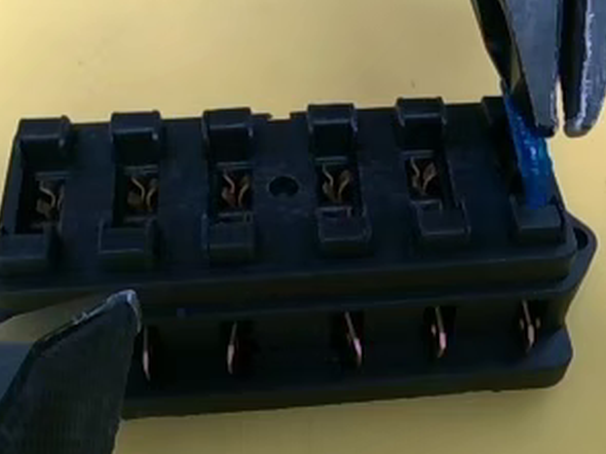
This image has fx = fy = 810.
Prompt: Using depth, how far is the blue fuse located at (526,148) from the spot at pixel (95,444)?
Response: 7.8 centimeters

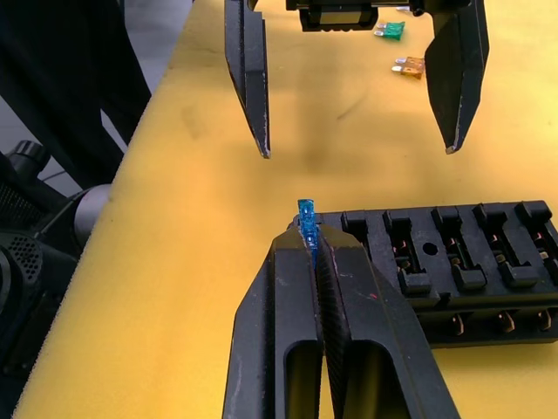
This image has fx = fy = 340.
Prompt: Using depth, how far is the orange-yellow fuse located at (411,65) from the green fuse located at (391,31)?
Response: 3.8 centimeters

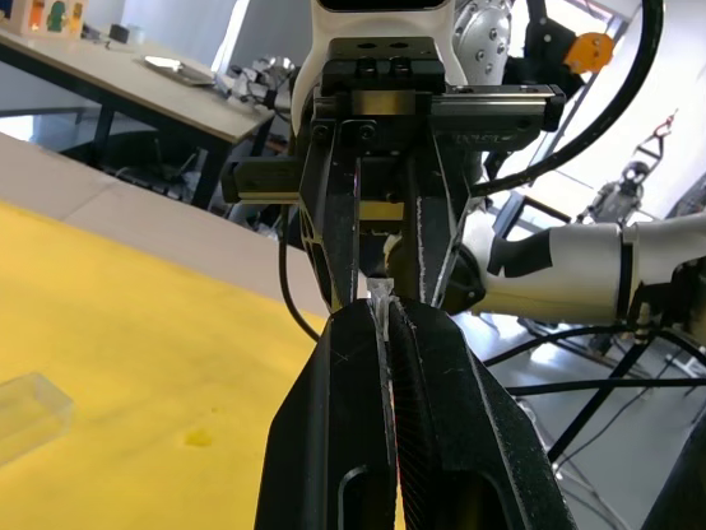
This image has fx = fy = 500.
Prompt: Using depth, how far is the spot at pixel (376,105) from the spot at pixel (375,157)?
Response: 1.7 centimeters

